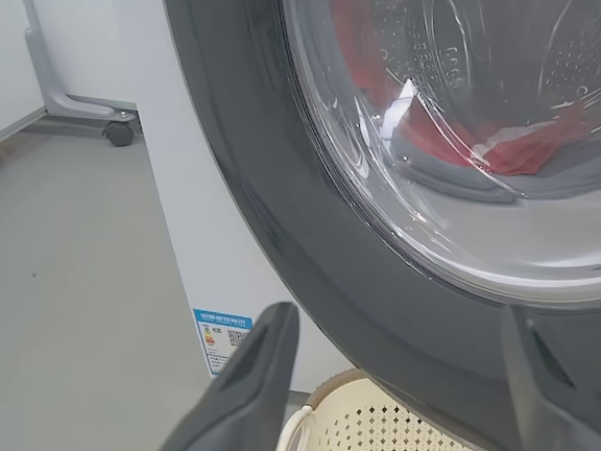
- Tell me the distance from the camera to the washing machine @ (191, 234). Round it.
- 20 inches
- Farther one, the point at (162, 67) or the point at (85, 161)?
- the point at (85, 161)
- Is the point at (178, 118) or the point at (10, 329) the nearer one?
- the point at (178, 118)
- Find the real distance, not the image one, between the washing machine @ (191, 234) and the point at (10, 329). Round it.
- 11 inches
